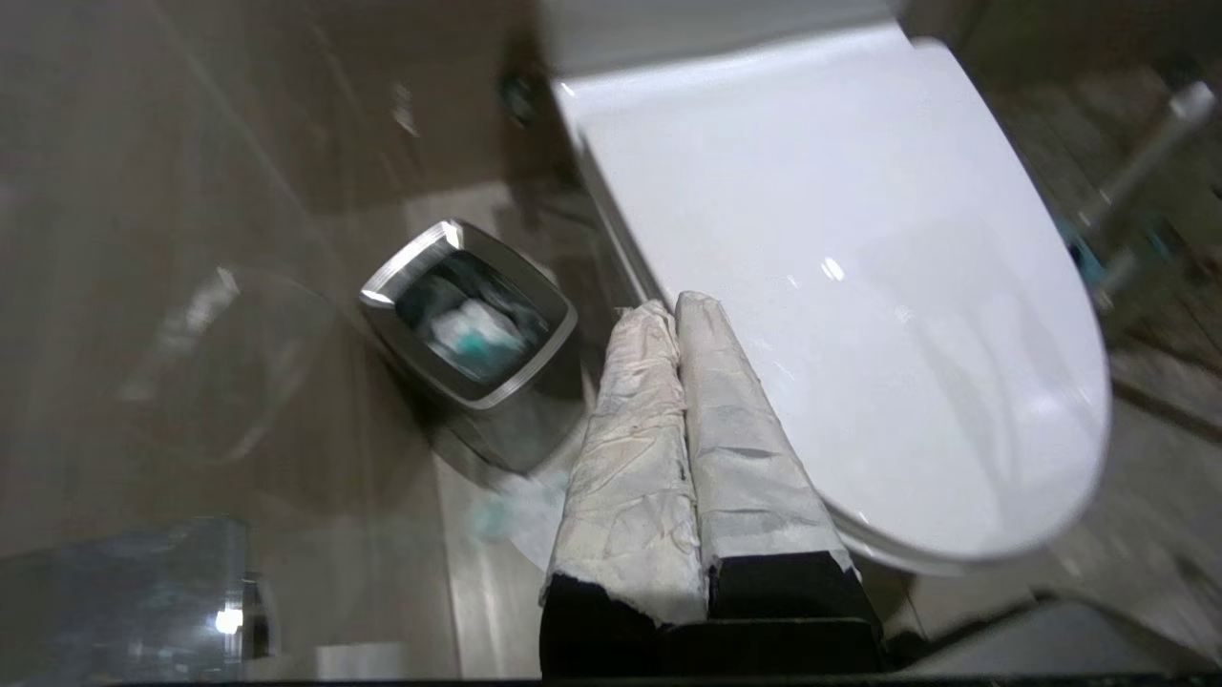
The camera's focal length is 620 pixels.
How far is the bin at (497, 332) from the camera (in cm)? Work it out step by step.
True size ≈ 18.1 cm
Opposite edges: (425, 392), (555, 285)
Size in the image = √((555 − 425)² + (392 − 285)²) = 168 px
Depth = focal length × true size ÷ size in the image = 620 × 18.1 ÷ 168 = 66.8 cm
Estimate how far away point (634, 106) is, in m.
0.618
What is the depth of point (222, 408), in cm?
40.7
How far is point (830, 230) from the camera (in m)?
0.543
